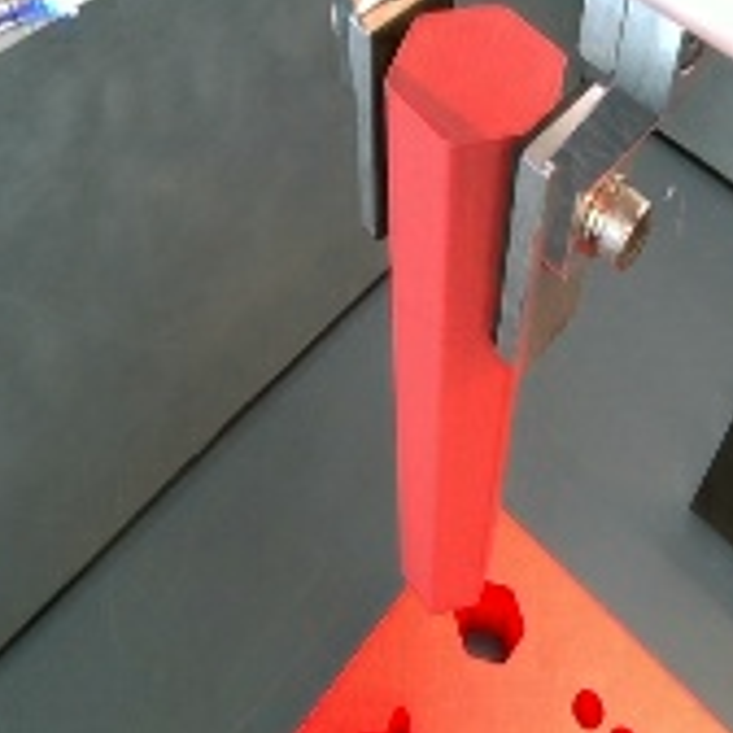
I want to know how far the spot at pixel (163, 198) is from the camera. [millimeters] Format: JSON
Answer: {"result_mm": 439}
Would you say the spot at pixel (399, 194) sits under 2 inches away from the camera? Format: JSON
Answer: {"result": false}
